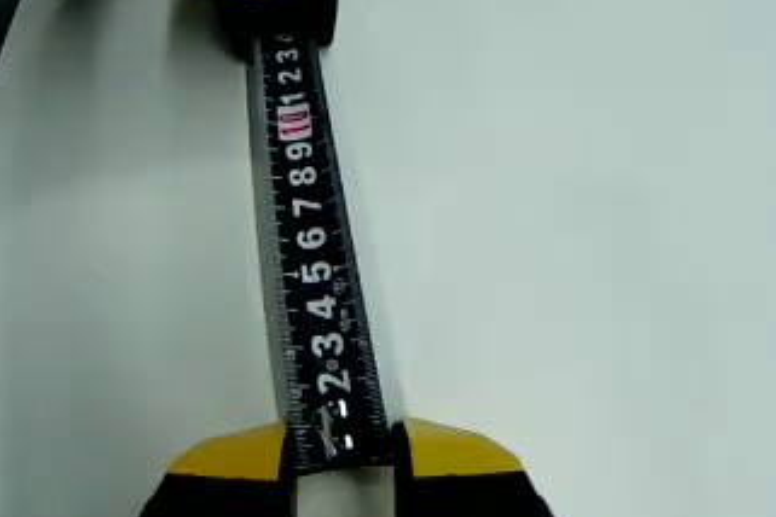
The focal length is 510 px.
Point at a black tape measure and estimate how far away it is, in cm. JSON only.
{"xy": [322, 341], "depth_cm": 12.5}
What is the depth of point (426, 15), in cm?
20.0
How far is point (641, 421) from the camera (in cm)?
12.2
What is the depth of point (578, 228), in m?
0.153
